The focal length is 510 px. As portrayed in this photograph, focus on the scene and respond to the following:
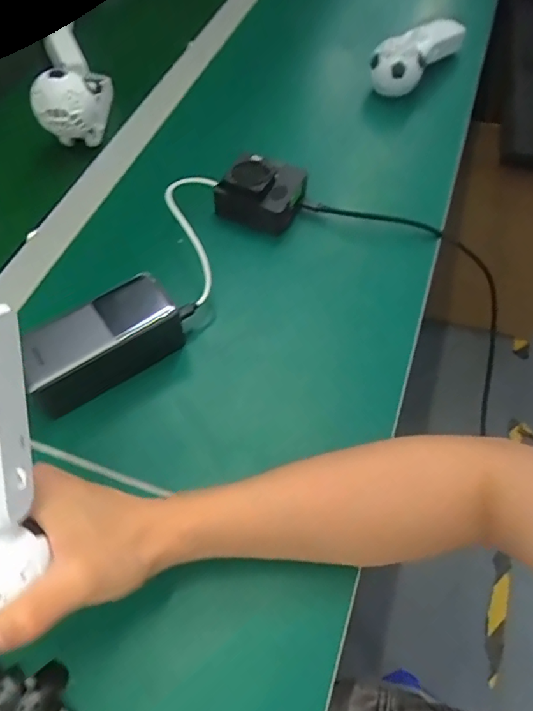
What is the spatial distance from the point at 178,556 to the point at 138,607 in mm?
65

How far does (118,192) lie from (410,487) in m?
0.422

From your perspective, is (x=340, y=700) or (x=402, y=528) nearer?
(x=402, y=528)

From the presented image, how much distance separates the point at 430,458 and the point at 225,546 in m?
0.145

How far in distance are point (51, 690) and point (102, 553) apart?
118 mm

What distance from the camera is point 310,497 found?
339mm

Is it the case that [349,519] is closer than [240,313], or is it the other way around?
[349,519]

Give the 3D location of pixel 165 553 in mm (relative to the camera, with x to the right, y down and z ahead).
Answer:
(-59, 116, 300)

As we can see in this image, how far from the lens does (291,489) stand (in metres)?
0.333

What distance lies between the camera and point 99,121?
606 millimetres

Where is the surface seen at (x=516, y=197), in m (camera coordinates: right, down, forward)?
(0.553, -0.349, 1.131)

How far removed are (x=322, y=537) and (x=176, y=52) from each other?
0.682m

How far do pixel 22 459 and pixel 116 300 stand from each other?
194mm

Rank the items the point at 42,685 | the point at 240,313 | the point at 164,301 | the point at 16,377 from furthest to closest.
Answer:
the point at 240,313, the point at 164,301, the point at 42,685, the point at 16,377

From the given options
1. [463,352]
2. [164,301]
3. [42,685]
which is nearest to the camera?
[42,685]

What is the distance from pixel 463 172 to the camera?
117.5 cm

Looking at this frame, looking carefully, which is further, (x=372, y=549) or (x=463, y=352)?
(x=463, y=352)

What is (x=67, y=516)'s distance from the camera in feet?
0.920

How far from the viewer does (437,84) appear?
72.1 centimetres

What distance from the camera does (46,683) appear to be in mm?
316

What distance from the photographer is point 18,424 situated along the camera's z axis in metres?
0.247

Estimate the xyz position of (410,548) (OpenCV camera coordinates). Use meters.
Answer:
(0.097, 0.130, 0.346)

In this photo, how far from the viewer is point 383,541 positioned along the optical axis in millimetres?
349
